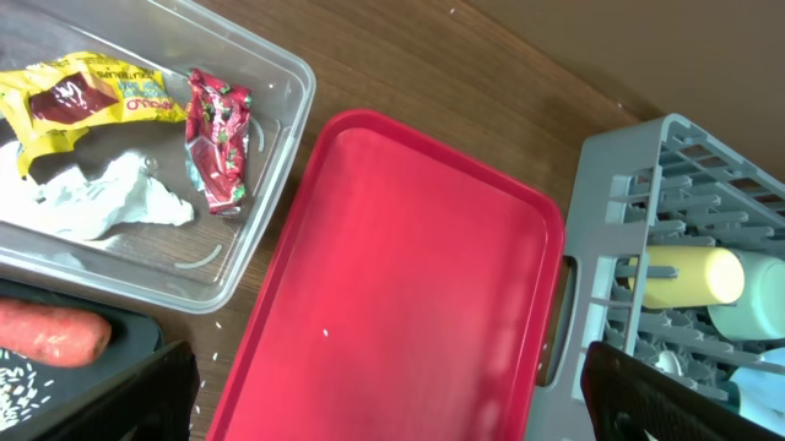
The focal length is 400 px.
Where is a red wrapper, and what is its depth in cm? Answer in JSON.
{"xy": [218, 105], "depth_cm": 33.2}
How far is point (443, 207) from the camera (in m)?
0.42
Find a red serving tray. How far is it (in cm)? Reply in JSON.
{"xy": [388, 354], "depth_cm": 37.9}
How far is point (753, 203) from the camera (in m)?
0.51
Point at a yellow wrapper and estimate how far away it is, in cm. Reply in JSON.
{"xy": [82, 91], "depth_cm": 26.9}
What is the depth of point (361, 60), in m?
0.41
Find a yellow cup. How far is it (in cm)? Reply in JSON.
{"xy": [707, 283], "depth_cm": 39.5}
